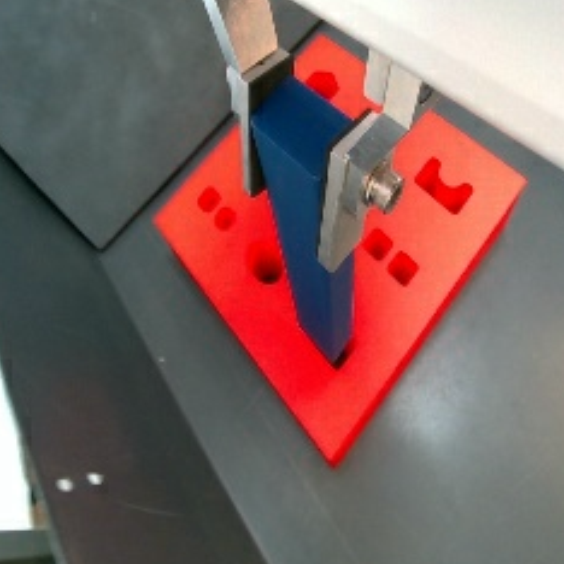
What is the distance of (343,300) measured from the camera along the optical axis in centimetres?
20.3

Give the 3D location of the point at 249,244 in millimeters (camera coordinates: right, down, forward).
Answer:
(-28, -24, 326)

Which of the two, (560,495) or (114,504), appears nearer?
(114,504)

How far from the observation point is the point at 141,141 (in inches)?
16.07

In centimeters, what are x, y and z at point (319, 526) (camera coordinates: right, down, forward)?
(2.9, 14.1, 28.9)

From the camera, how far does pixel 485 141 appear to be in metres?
0.38

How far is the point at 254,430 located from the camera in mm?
321

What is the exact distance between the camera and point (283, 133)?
0.443ft

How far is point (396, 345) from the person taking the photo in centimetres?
27.6

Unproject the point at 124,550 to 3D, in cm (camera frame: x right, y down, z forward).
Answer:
(-8.6, 11.0, 20.2)

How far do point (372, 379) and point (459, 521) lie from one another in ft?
0.33

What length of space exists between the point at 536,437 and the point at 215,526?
24.4 centimetres

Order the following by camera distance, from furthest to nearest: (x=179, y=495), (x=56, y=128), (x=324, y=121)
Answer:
(x=56, y=128)
(x=179, y=495)
(x=324, y=121)

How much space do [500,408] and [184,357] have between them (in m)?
0.27

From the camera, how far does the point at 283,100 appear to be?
14.1cm

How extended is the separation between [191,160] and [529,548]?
0.41 metres

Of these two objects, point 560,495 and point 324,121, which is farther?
point 560,495

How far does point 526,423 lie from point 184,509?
25.8 cm

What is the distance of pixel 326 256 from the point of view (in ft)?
0.48

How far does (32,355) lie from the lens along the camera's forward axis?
24.1 cm

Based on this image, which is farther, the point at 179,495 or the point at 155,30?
the point at 155,30

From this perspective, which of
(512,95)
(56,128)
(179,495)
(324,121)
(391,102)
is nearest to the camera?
(512,95)

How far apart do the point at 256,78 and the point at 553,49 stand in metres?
0.10
